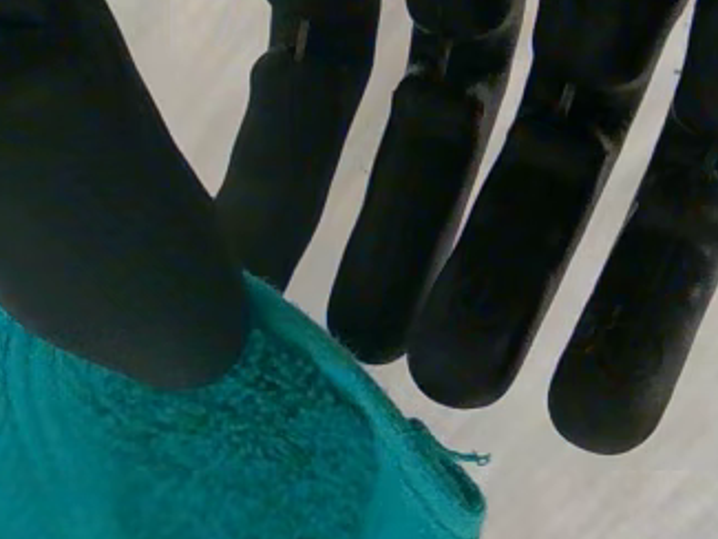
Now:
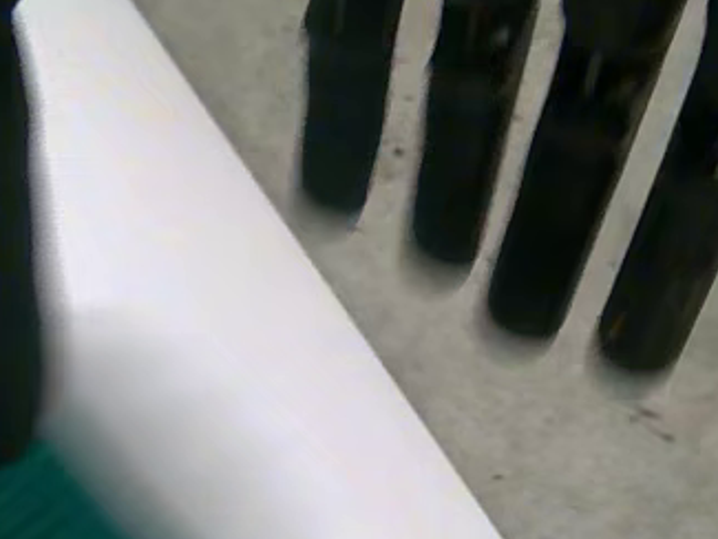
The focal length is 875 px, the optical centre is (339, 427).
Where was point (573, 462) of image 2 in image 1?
out of view
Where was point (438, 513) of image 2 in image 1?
out of view
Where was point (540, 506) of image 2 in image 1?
out of view
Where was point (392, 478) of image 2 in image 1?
out of view
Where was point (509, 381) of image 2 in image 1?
out of view
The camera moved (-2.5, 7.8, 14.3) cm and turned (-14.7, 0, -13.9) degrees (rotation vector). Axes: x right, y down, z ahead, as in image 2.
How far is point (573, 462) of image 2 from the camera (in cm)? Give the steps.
Same point in image 1: out of view, so can't triangulate
Estimated depth ≈ 49.9 cm
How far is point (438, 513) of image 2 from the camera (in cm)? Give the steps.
Same point in image 1: out of view, so can't triangulate
Estimated depth ≈ 45.9 cm
